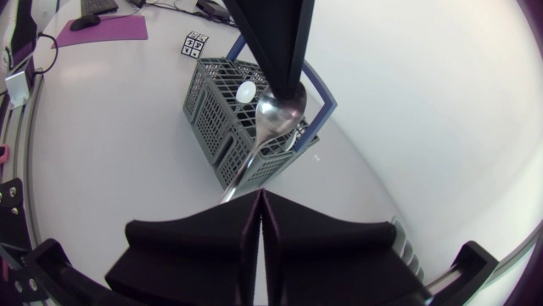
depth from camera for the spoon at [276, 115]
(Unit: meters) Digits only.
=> 0.111
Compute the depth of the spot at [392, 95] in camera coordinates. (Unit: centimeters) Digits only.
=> 56.1
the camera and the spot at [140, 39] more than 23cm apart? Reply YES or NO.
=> YES
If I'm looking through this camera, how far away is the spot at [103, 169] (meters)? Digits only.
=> 0.216
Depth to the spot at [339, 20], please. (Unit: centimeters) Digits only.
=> 60.7
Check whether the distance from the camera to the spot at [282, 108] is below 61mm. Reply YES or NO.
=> NO
